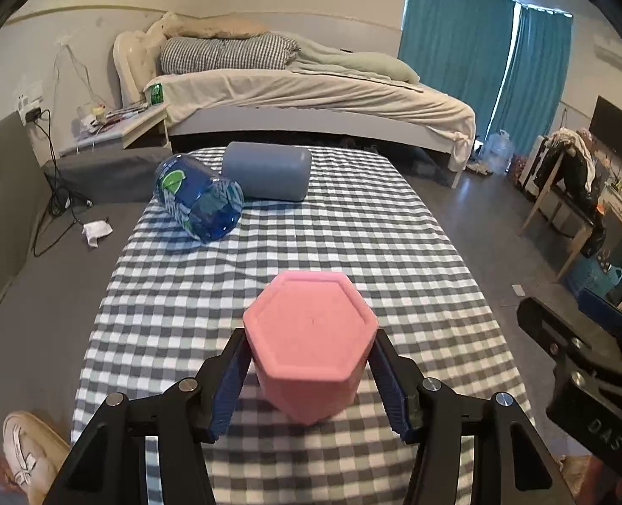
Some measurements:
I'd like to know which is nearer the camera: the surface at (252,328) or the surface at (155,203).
The surface at (252,328), it seems.
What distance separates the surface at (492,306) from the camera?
Its depth is about 88.5 cm.
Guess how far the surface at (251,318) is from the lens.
10.0 cm.
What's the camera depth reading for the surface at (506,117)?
237.7 cm.
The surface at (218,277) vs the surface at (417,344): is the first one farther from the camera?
yes
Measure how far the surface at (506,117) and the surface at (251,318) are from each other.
I get 392.4 cm.
